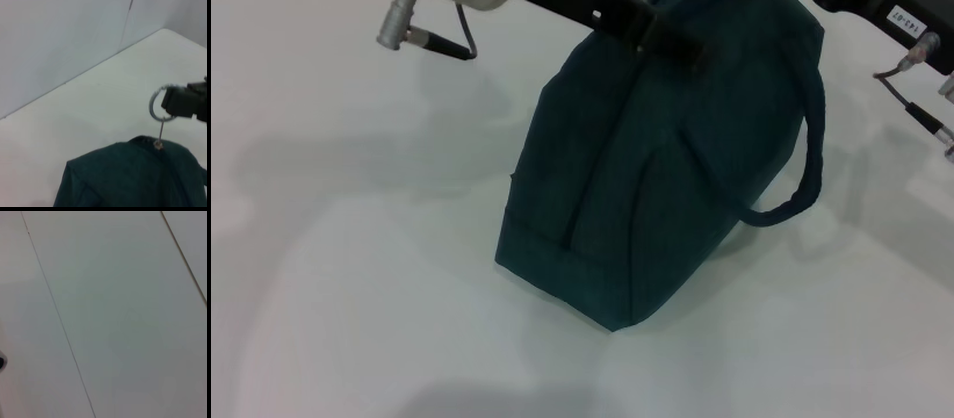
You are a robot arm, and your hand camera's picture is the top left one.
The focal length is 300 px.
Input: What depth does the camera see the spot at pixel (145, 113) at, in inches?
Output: 21.3in
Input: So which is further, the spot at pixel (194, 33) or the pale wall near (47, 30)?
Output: The spot at pixel (194, 33)
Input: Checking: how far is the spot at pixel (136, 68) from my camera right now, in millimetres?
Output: 631mm
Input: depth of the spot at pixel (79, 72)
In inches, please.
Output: 22.5in
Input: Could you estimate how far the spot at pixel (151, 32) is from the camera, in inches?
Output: 28.8in
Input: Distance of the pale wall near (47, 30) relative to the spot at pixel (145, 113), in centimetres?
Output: 23.1cm
